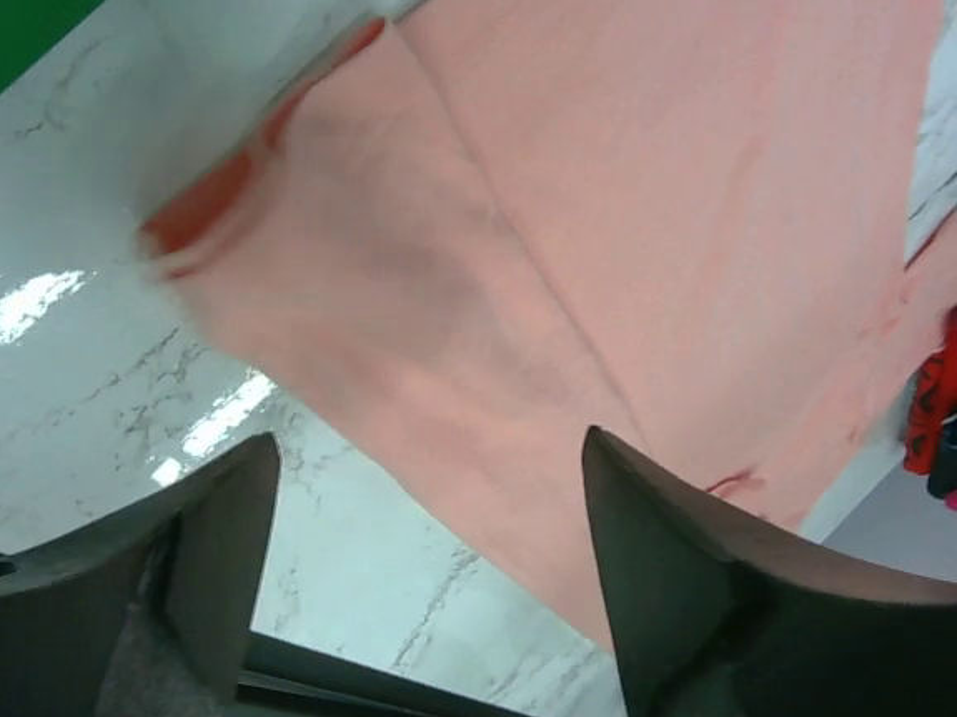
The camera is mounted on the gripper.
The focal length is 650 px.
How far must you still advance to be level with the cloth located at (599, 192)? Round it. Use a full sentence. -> To be level with the cloth located at (599, 192), the gripper must still advance 13 cm.
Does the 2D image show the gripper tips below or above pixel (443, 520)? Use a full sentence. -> The gripper tips appear above pixel (443, 520) in the 2D image.
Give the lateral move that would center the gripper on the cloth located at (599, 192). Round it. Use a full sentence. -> The side offset from the fingertips to the cloth located at (599, 192) works out to 7 cm to the right.
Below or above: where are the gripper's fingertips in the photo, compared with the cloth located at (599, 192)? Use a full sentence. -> In the photo, the gripper's fingertips are below the cloth located at (599, 192).
